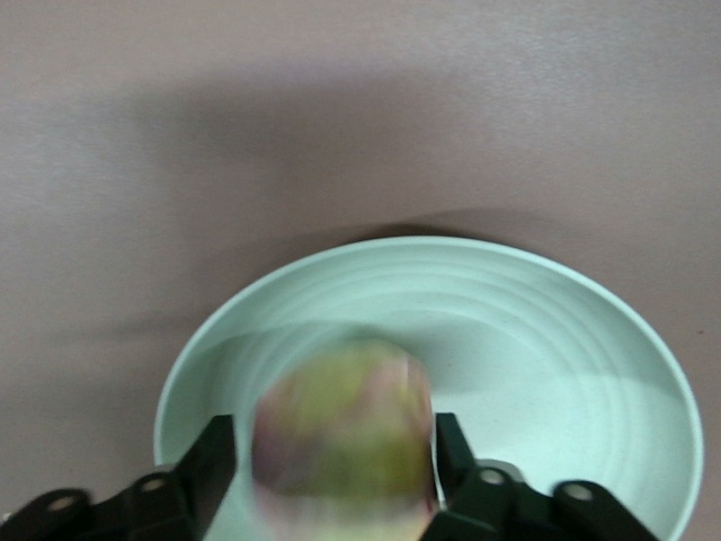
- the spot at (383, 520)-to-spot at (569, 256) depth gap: 3.9 cm
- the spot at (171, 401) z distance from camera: 18.1 cm
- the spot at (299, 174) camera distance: 16.8 cm
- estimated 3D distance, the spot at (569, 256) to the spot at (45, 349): 24.0 cm
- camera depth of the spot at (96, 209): 17.9 cm
